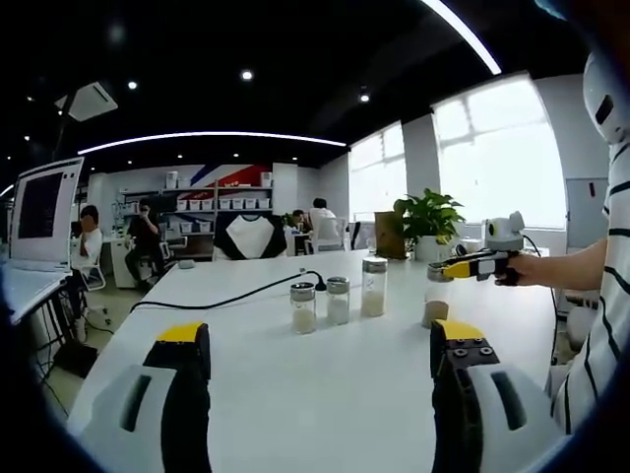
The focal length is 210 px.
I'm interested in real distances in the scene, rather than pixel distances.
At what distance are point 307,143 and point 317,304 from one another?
4.911 metres

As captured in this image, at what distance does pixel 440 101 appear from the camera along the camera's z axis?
208.6 cm

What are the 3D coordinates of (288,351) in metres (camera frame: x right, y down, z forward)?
(-0.052, 0.187, 0.290)

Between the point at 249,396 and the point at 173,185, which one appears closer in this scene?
the point at 249,396

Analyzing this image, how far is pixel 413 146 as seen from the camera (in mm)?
2773

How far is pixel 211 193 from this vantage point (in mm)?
4709

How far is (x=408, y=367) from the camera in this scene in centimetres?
23.0

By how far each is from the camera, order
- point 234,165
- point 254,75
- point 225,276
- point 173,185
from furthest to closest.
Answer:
1. point 234,165
2. point 173,185
3. point 254,75
4. point 225,276

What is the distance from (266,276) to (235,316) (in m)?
0.355

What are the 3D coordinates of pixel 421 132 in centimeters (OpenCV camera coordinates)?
(151.7, -153.1, 258.6)

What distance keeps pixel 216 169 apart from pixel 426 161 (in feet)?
16.218

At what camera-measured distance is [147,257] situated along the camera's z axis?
2.193m

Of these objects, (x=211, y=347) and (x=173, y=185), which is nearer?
(x=211, y=347)

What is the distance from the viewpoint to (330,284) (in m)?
0.379

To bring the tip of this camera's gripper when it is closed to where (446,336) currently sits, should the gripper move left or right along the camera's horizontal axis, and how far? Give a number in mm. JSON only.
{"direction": "right", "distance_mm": 62}

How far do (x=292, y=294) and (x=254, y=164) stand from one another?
556.3 centimetres

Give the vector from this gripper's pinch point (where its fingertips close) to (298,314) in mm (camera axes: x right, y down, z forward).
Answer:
(-38, 93, 223)

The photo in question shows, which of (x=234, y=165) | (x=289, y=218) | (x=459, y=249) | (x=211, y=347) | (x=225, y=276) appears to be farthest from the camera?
(x=234, y=165)

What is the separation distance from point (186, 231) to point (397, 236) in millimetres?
4922

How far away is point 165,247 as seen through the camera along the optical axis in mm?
2441

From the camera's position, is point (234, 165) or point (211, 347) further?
point (234, 165)

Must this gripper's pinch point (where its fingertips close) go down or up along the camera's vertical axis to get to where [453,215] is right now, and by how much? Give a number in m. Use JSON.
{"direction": "up", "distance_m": 0.142}

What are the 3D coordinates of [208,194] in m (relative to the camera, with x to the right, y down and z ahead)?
(-2.909, -1.012, 4.682)

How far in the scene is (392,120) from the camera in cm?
306.0

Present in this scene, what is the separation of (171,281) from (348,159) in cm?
453.4

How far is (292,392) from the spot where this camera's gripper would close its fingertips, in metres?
0.162

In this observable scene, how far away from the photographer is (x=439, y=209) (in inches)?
34.33
